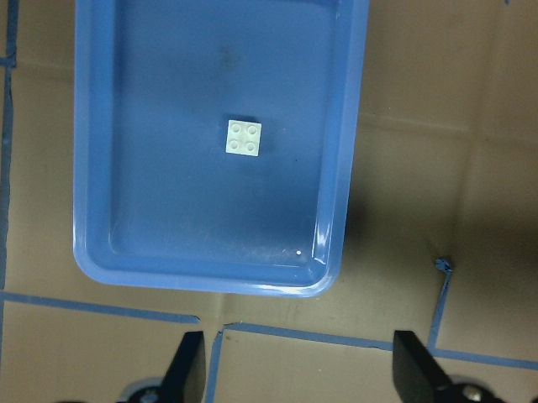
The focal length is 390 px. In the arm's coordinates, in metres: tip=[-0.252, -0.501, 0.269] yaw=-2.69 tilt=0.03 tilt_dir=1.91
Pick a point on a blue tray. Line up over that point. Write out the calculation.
Blue tray: at (180, 213)
Where the gripper would land: (283, 220)
Offset right in the image ≈ -0.114 m
Offset up in the image ≈ 0.008 m
Image right, in the arm's axes = (cos(yaw), sin(yaw)) = (cos(-2.69), sin(-2.69)) = (-0.900, -0.436)
Image up, in the arm's axes = (-sin(yaw), cos(yaw)) = (0.436, -0.900)
Move = offset right · image right + offset up · image up = -0.114 · (-0.900, -0.436) + 0.008 · (0.436, -0.900) = (0.106, 0.043) m
Goal = tip + move = (-0.252, -0.501) + (0.106, 0.043) = (-0.146, -0.458) m
Length of the move = √(0.106² + 0.043²) = 0.114 m
Lined up before moving (within 0.02 m)? 0.114 ≥ 0.02, so no
